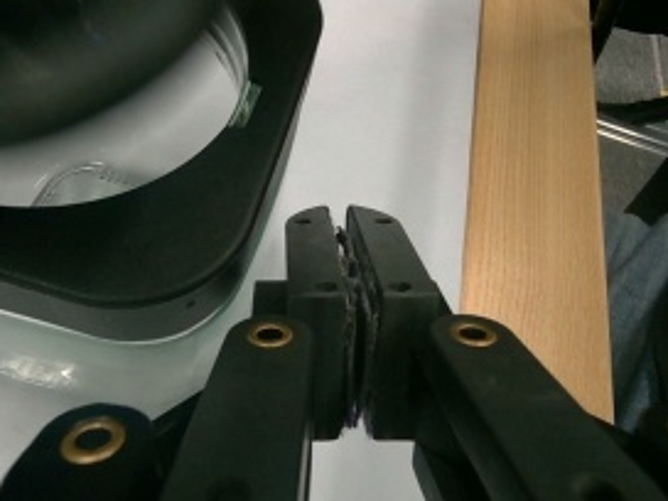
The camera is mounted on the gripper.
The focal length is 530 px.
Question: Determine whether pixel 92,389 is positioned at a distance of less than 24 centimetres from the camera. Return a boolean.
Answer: True

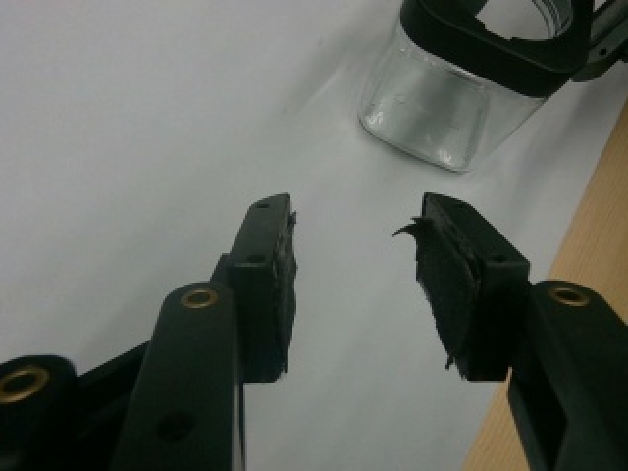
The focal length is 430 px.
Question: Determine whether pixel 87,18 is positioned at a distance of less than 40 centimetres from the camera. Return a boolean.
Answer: True

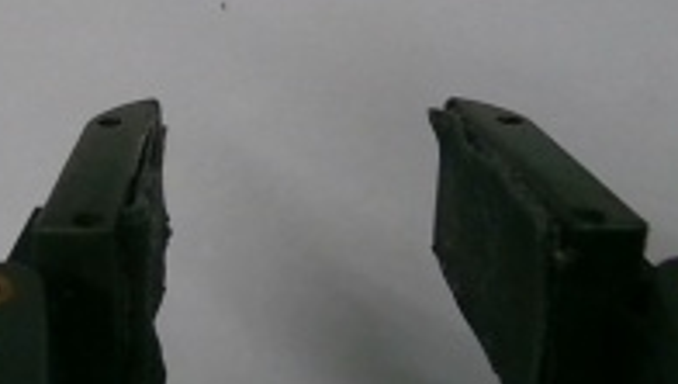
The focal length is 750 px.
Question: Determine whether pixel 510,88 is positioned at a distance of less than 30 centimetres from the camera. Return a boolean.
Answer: True

